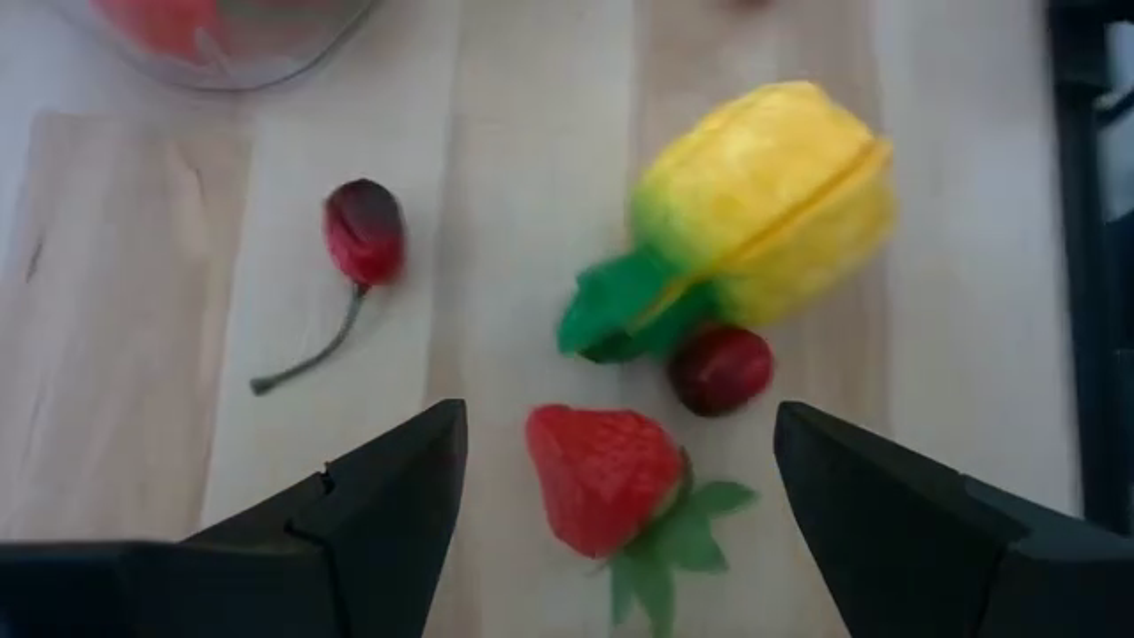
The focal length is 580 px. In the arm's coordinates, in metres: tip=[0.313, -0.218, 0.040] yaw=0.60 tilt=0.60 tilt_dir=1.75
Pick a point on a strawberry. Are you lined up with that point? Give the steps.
Strawberry: at (598, 477)
Spot straight below the gripper: (608, 426)
Offset right in the picture ≈ -0.003 m
Offset up in the picture ≈ -0.010 m
Picture right, in the arm's axes = (cos(yaw), sin(yaw)) = (cos(0.60), sin(0.60)) = (0.825, 0.565)
Picture up, in the arm's axes = (-sin(yaw), cos(yaw)) = (-0.565, 0.825)
Move = offset right × picture right + offset up × picture up = -0.003 × (0.825, 0.565) + (-0.010) × (-0.565, 0.825) = (0.003, -0.010) m
Target = tip + move = (0.313, -0.218) + (0.003, -0.010) = (0.316, -0.228) m
Length of the move = √(0.003² + (-0.010)²) = 0.010 m
Lined up (within 0.02 m)? 0.010 < 0.02, so yes
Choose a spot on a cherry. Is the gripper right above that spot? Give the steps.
Cherry: at (720, 367)
Spot straight below the gripper: (608, 426)
Offset right in the picture ≈ 0.027 m
Offset up in the picture ≈ 0.013 m
Picture right, in the arm's axes = (cos(yaw), sin(yaw)) = (cos(0.60), sin(0.60)) = (0.825, 0.565)
Picture up, in the arm's axes = (-sin(yaw), cos(yaw)) = (-0.565, 0.825)
Move = offset right × picture right + offset up × picture up = 0.027 × (0.825, 0.565) + 0.013 × (-0.565, 0.825) = (0.015, 0.026) m
Target = tip + move = (0.313, -0.218) + (0.015, 0.026) = (0.328, -0.192) m
Length of the move = √(0.015² + 0.026²) = 0.030 m
Lined up (within 0.02 m)? 0.030 ≥ 0.02, so no
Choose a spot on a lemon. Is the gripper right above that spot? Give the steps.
Lemon: at (769, 186)
Spot straight below the gripper: (608, 426)
Offset right in the picture ≈ 0.025 m
Offset up in the picture ≈ 0.045 m
Picture right, in the arm's axes = (cos(yaw), sin(yaw)) = (cos(0.60), sin(0.60)) = (0.825, 0.565)
Picture up, in the arm's axes = (-sin(yaw), cos(yaw)) = (-0.565, 0.825)
Move = offset right × picture right + offset up × picture up = 0.025 × (0.825, 0.565) + 0.045 × (-0.565, 0.825) = (-0.005, 0.051) m
Target = tip + move = (0.313, -0.218) + (-0.005, 0.051) = (0.308, -0.167) m
Length of the move = √((-0.005)² + 0.051²) = 0.051 m
Lined up (within 0.02 m)? 0.051 ≥ 0.02, so no
